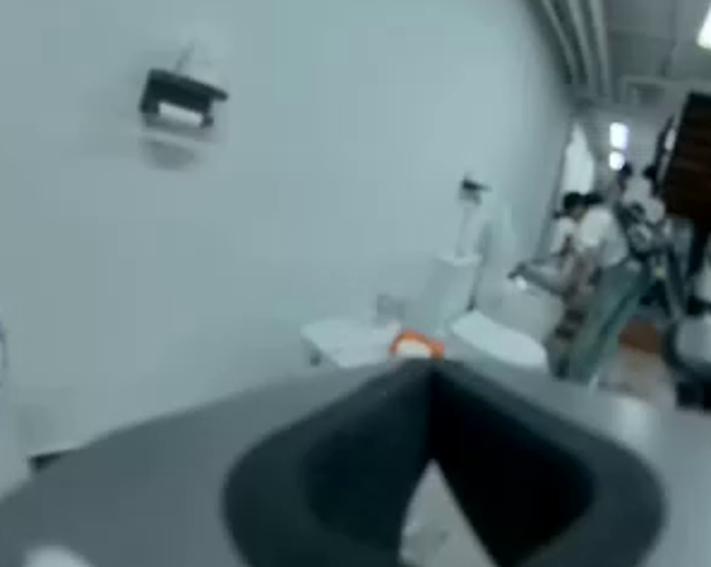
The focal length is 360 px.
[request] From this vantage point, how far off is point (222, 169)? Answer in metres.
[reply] 0.953 metres
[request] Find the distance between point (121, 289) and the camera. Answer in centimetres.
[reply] 89.4 centimetres
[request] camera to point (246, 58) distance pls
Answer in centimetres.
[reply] 84.7 centimetres
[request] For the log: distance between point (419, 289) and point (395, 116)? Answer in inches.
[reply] 41.1 inches
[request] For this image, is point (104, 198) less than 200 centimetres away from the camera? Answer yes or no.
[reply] yes
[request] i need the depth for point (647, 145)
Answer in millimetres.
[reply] 4164 millimetres
